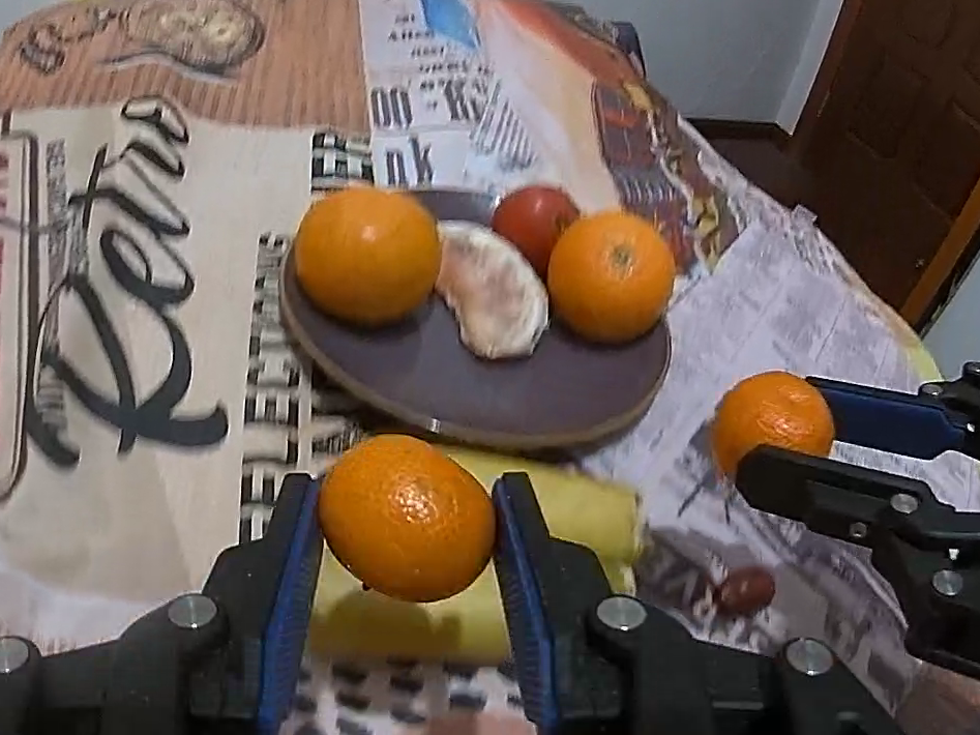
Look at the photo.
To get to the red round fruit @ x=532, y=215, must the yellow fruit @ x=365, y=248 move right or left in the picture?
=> Right.
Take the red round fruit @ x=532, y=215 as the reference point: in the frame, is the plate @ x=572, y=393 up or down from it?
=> Down.
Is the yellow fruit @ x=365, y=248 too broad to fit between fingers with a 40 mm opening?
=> Yep.
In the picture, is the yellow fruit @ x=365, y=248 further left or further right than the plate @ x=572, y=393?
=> Left.
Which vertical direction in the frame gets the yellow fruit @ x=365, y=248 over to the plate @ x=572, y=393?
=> Down.
